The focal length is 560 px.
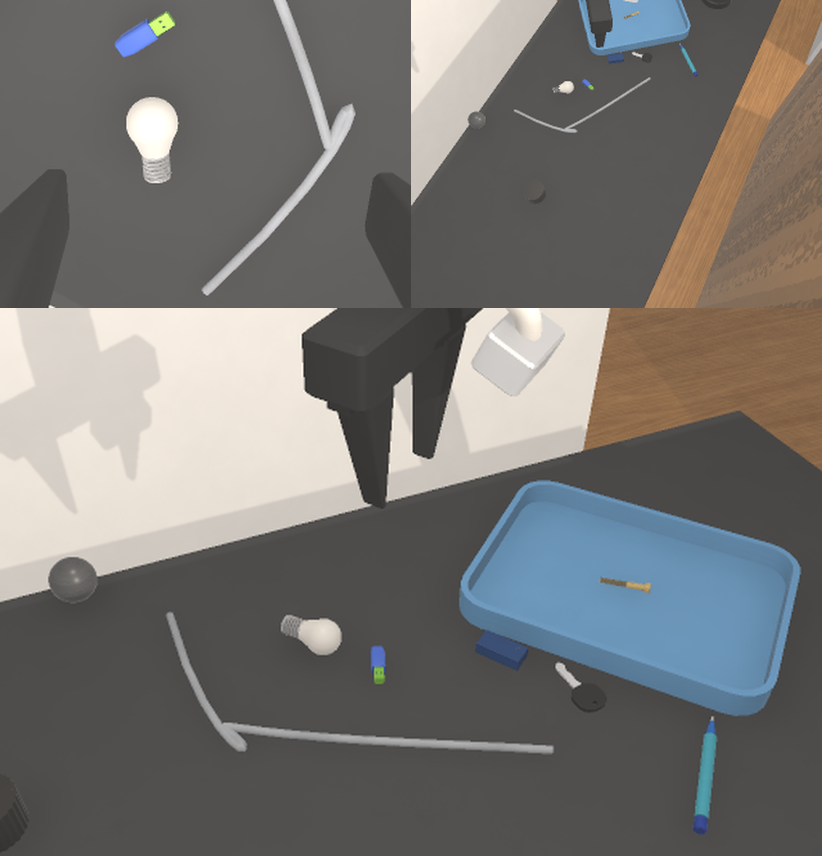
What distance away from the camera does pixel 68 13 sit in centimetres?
30.3

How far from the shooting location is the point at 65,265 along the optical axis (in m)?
0.387

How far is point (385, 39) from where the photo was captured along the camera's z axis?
1.051ft

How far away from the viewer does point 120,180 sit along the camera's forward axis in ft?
1.171

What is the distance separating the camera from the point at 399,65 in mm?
329
